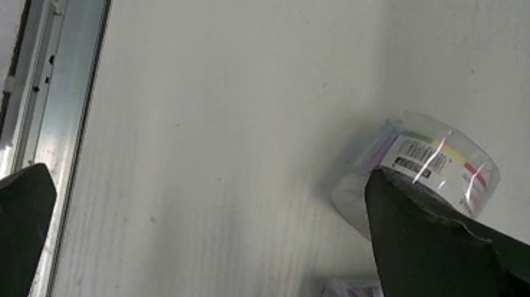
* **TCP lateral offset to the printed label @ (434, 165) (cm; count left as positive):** -9.1
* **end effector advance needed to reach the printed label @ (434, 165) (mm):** 53
